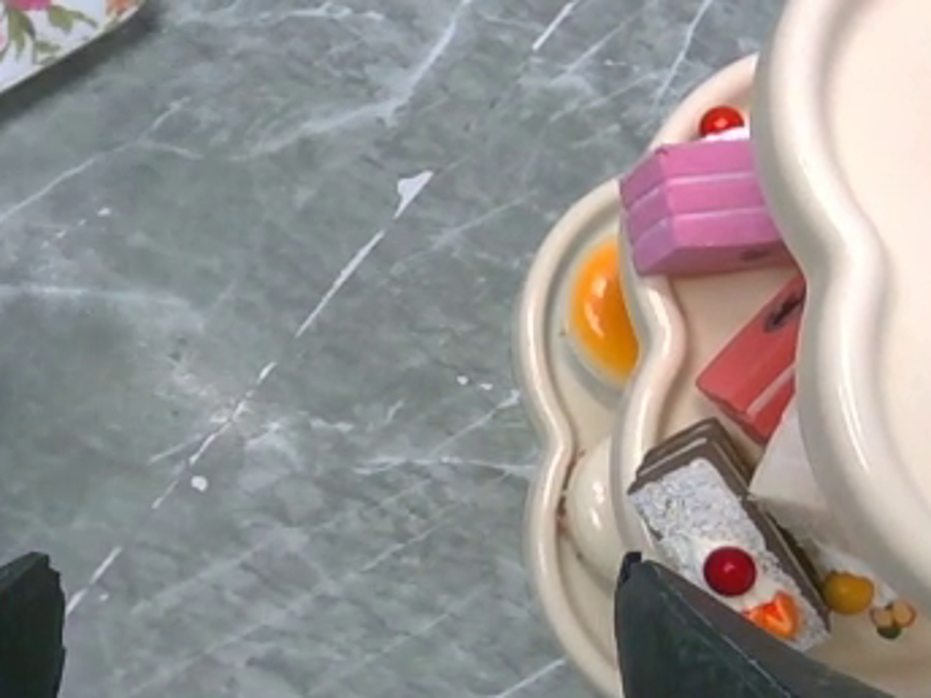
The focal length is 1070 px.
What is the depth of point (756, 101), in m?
0.242
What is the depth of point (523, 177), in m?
0.482
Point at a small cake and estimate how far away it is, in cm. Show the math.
Pixel: (694, 196)
Edges: (684, 145), (713, 274)
Span in the image = √((713 - 684)² + (274 - 145)²) = 132 px
Actual span ≈ 4.0 cm
Depth = focal length × actual span / span in the image = 1070 × 4.0 / 132 = 32.4 cm
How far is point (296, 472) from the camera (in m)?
0.455
